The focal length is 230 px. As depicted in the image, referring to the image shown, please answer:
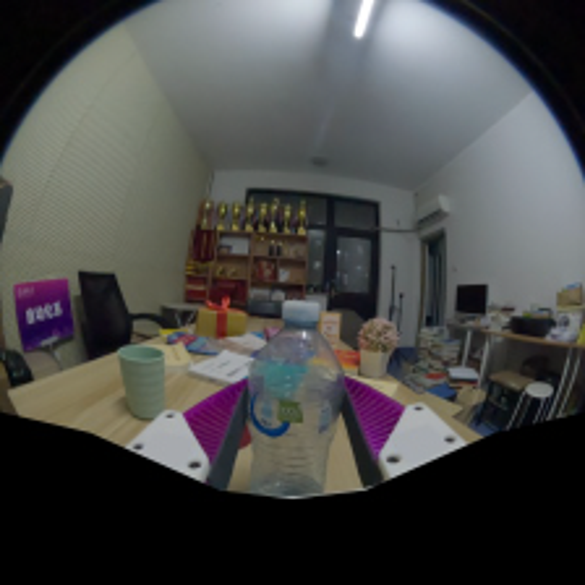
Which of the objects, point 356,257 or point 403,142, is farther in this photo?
point 356,257

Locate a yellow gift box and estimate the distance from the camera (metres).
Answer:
[223,319], 0.881 metres

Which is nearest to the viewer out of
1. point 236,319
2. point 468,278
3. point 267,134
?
point 236,319

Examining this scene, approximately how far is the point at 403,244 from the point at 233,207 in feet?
9.740

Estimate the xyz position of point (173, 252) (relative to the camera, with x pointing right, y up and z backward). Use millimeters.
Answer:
(-1615, 527, -2735)

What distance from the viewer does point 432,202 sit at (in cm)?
282.4

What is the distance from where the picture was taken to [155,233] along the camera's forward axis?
2.222 metres

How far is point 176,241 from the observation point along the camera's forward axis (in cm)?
274.7

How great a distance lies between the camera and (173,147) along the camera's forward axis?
2.094m

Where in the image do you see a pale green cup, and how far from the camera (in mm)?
(144, 382), 252 mm

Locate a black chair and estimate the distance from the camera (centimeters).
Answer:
[105, 309], 114.5 centimeters

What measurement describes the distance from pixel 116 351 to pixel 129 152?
69.12 inches

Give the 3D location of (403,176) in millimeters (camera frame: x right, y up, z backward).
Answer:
(1859, 1950, -3185)

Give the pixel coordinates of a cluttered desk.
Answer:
(523, 338)

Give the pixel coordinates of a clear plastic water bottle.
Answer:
(293,406)

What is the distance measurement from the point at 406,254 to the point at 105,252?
4324 mm

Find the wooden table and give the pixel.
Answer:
[79, 398]

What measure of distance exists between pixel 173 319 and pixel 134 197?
1.622 meters

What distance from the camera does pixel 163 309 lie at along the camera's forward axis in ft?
8.492

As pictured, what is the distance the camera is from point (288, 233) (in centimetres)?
325.4

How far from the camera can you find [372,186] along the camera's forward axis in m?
3.634

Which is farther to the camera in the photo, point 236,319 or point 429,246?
point 429,246

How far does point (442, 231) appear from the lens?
2.860m
